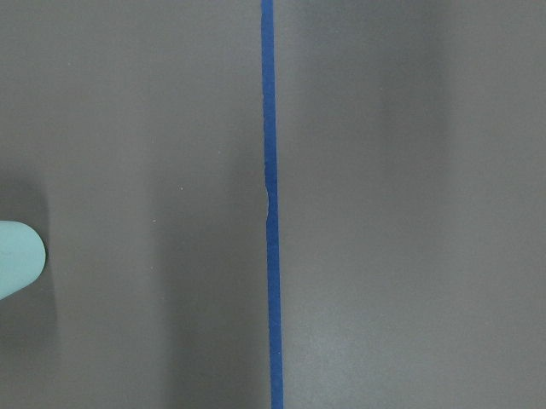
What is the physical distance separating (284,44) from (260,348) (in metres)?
0.24

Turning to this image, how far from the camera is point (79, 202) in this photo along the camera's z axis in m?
0.34

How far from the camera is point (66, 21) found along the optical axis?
0.33 m

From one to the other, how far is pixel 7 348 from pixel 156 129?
239mm

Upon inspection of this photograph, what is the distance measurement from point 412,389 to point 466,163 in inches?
7.04

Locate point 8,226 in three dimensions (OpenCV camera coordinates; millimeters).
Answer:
(-211, 19, 314)

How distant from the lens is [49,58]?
33.4 centimetres

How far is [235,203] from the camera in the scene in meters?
0.32

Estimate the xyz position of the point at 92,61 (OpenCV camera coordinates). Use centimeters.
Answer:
(-15.1, -11.8, 32.9)

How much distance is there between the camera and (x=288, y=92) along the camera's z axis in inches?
12.13

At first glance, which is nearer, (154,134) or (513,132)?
(513,132)

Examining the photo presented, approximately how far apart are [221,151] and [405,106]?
146 mm

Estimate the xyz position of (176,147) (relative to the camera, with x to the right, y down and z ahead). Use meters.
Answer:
(-0.079, -0.045, 0.322)

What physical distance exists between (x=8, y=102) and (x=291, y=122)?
0.25 meters

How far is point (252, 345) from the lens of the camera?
32.0 cm

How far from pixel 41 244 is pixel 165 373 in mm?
152

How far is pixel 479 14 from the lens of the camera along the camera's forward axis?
288 mm

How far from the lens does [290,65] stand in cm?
30.7

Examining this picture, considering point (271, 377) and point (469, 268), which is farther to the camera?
point (271, 377)

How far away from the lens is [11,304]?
347mm
